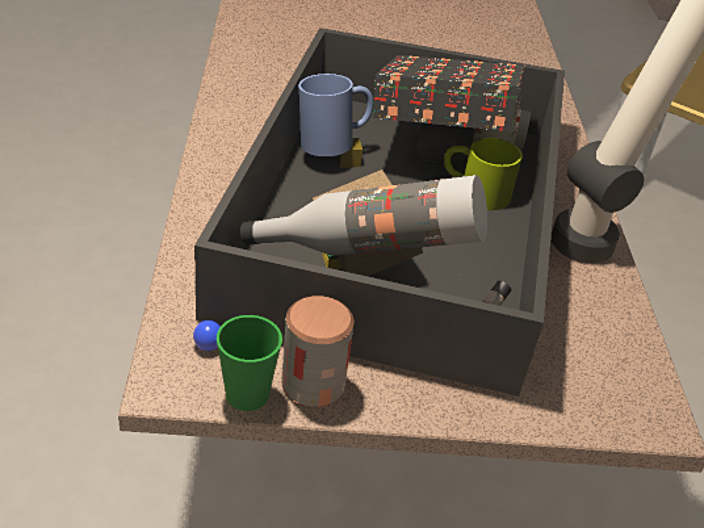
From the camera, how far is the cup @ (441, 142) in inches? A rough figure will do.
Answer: about 54 inches
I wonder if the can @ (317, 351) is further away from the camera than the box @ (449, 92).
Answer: no
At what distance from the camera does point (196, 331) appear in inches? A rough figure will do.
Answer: about 41 inches
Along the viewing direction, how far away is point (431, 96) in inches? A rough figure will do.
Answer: about 50 inches
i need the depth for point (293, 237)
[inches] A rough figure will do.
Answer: about 43 inches
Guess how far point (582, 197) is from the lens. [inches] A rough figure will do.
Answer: about 49 inches
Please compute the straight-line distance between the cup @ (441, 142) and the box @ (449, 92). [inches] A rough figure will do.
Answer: about 5 inches
